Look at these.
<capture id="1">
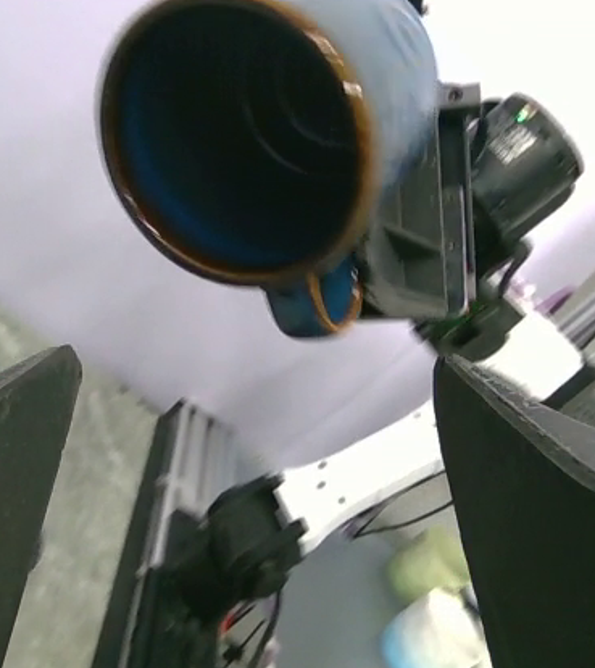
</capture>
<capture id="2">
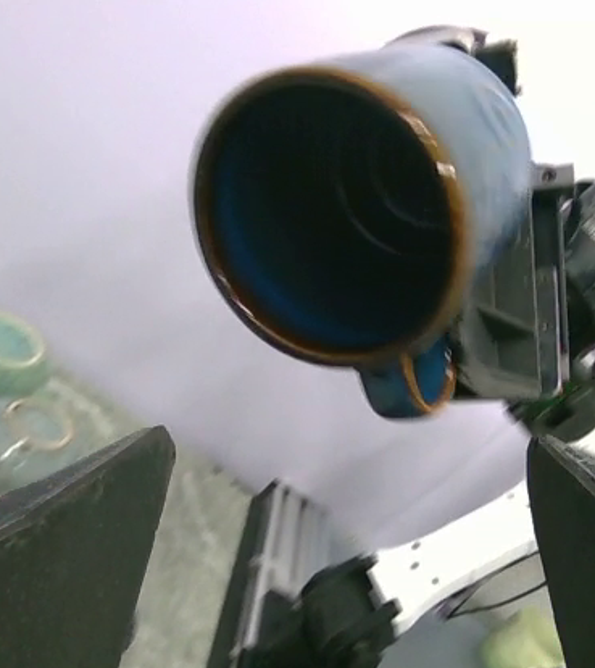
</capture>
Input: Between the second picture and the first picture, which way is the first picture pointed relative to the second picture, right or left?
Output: right
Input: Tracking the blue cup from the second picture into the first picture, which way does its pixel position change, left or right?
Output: left
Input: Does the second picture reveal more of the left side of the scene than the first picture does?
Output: yes
